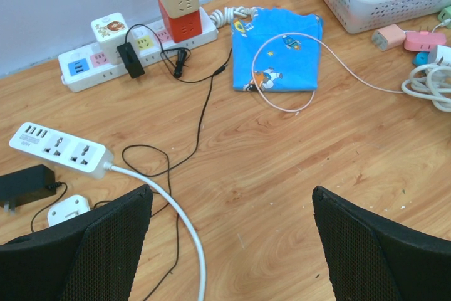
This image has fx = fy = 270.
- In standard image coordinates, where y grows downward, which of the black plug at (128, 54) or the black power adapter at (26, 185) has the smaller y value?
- The black plug.
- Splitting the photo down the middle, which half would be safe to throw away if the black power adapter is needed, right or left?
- Right.
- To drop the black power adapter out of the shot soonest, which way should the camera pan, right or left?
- Right.
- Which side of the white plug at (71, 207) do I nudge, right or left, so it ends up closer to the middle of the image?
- Left.
